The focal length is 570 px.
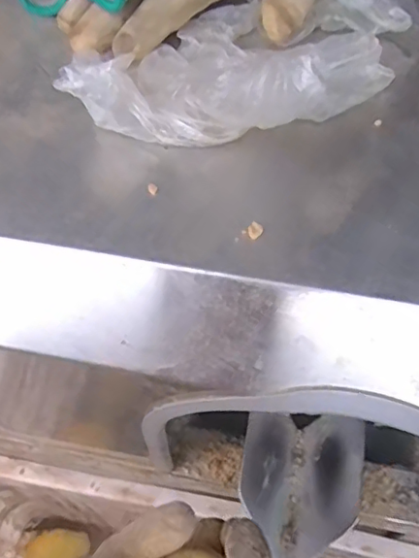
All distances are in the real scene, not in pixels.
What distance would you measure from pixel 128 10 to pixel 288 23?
81 mm

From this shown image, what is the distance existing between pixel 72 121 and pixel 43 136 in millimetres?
17

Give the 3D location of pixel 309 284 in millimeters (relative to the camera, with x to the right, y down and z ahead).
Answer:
(40, 2, 231)

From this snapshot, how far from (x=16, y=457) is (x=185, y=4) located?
1.244ft

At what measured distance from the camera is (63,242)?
0.794 ft

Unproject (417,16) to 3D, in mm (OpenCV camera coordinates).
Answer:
(113, -142, 318)

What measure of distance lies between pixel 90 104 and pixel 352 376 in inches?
6.27

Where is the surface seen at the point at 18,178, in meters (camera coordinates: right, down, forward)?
(-0.087, -0.046, 0.257)

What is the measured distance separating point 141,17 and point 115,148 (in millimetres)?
69

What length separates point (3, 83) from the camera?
290mm

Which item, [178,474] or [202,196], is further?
[178,474]

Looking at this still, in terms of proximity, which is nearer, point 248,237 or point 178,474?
point 248,237

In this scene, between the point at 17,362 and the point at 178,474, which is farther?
the point at 17,362

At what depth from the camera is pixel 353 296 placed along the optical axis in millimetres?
229

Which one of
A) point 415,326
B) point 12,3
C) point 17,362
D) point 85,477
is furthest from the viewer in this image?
point 17,362

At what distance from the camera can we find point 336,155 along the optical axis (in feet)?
0.871

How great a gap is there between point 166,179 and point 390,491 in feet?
0.952

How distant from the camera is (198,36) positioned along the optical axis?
0.292 m

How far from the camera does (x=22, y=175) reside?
25.8 cm

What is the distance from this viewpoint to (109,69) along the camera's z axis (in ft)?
0.801

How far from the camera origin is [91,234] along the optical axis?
0.798 ft

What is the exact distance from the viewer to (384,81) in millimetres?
279

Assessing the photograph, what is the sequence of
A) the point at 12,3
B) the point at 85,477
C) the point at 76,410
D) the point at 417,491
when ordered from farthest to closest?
the point at 76,410 → the point at 85,477 → the point at 417,491 → the point at 12,3
